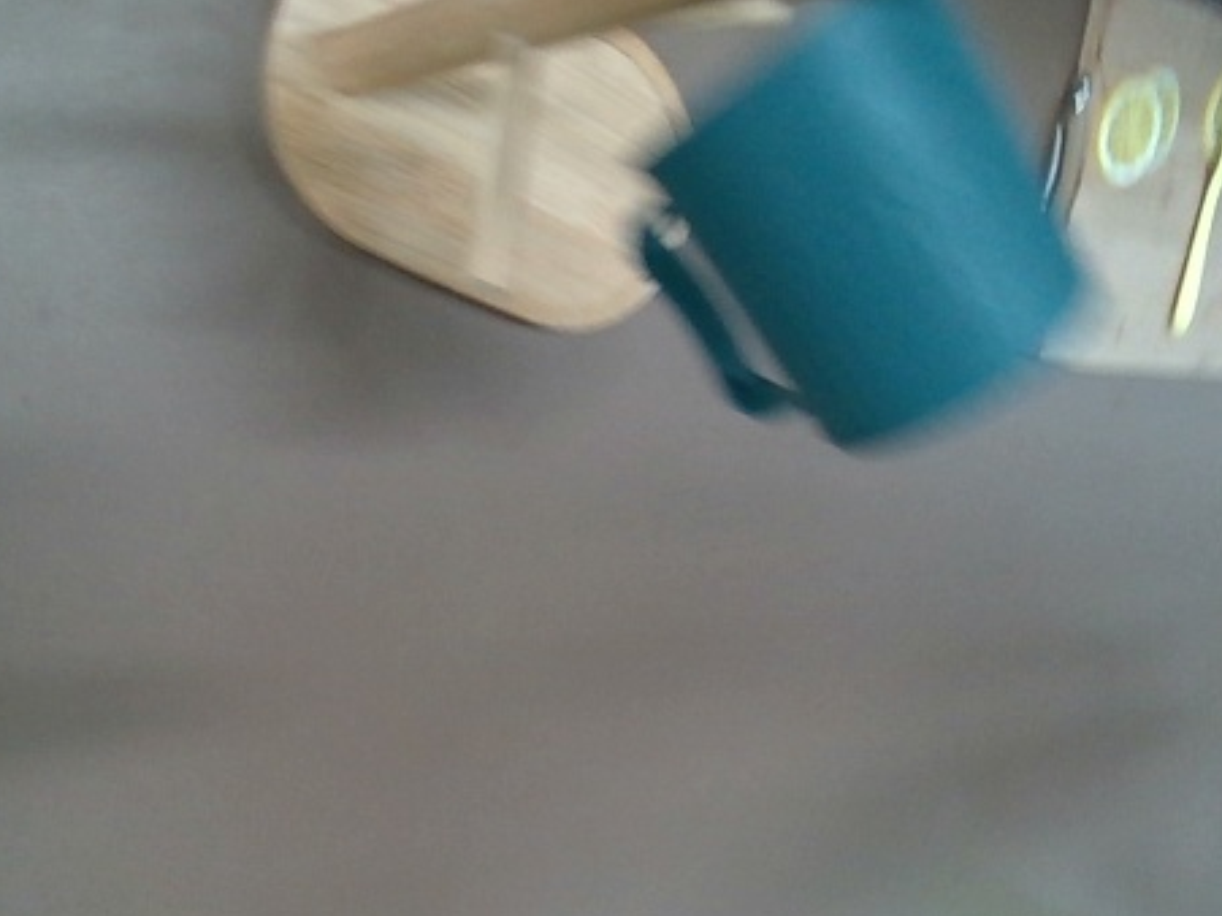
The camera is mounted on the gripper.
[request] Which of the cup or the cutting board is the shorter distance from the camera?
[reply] The cup.
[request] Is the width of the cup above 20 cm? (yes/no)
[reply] No.
